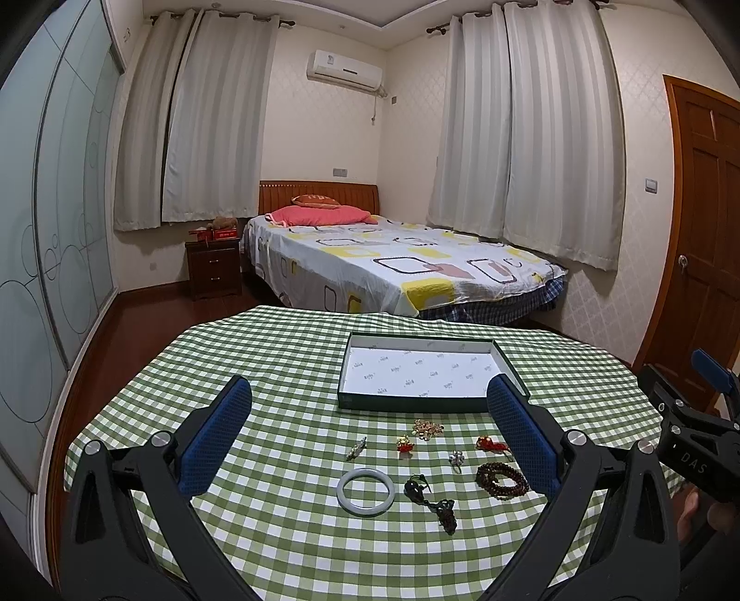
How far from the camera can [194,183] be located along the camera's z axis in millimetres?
1928

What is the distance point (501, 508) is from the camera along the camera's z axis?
24.9cm

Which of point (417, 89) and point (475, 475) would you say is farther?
point (417, 89)

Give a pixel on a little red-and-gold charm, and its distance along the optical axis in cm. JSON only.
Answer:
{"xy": [405, 445], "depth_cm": 34.6}

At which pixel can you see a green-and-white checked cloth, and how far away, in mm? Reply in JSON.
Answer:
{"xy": [278, 361], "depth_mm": 541}

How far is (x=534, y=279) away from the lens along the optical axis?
1.36 meters

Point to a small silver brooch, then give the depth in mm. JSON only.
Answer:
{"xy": [356, 449], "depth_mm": 348}

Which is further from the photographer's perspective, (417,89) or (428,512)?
(417,89)

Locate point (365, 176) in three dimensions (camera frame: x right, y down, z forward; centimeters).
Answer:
(-5.3, -138.1, 302.4)

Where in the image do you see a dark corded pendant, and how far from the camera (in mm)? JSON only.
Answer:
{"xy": [430, 502], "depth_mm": 271}

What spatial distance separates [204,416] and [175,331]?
74.32 inches

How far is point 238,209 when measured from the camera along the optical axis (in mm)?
2246

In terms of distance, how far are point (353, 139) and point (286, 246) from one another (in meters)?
1.91

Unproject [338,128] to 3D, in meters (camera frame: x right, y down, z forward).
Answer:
(-0.341, -1.809, 2.645)

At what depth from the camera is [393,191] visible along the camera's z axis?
2949mm

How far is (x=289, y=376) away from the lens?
500 mm

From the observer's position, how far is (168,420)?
0.34 metres

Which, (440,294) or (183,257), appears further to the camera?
(183,257)

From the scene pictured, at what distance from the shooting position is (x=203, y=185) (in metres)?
1.99

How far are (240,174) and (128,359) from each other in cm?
176.3

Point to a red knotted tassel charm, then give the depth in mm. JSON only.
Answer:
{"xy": [493, 446], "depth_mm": 346}

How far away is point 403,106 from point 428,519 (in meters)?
3.30

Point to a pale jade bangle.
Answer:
[366, 491]
